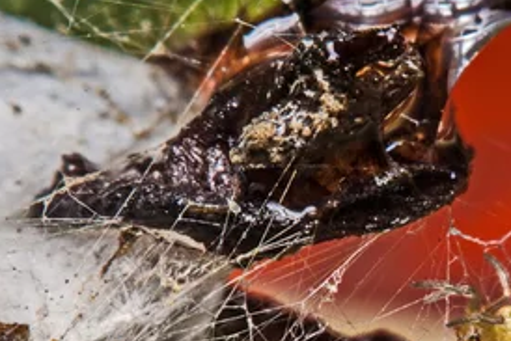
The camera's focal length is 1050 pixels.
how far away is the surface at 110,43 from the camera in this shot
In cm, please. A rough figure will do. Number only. 3
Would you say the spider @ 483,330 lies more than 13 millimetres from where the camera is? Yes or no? yes
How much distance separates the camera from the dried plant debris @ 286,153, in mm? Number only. 25
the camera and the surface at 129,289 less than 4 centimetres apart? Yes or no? yes
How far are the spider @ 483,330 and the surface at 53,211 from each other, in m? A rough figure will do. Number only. 0.01
